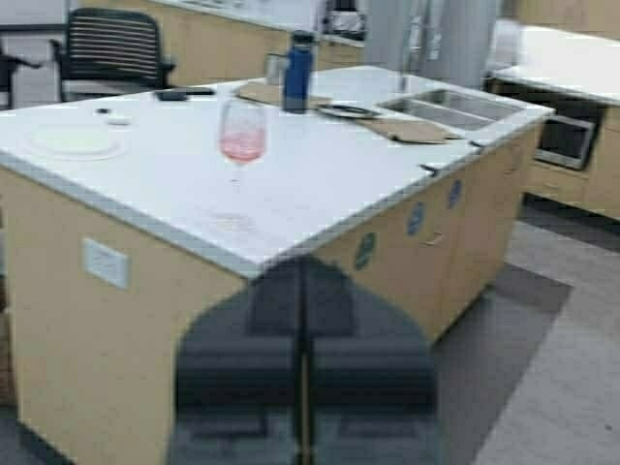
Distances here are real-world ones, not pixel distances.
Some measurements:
How far from the point at x=603, y=287 is the point at x=355, y=135?

roughly 180 centimetres

Would you say the point at x=603, y=287 or the point at x=428, y=175 is farther from the camera?

the point at x=603, y=287

From where this photo was taken, how far away is the point at x=485, y=70?

roughly 392 centimetres

Let me know the depth of the point at x=187, y=72.

roughly 510 centimetres

Kindly provide the distance between the point at x=485, y=70 and the point at x=428, y=175.

roughly 266 centimetres

What's the depth to the point at x=355, y=135?

roughly 179 centimetres

